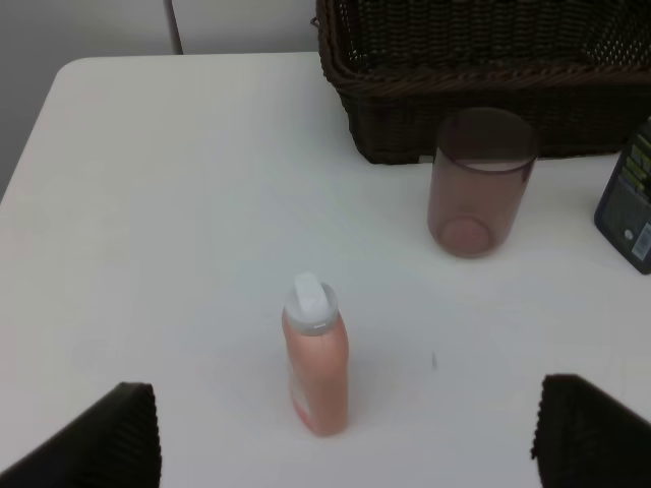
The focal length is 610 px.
Estimate the distance between the fingertips and the pink bottle @ column 316, row 367. Give it in mm.

200

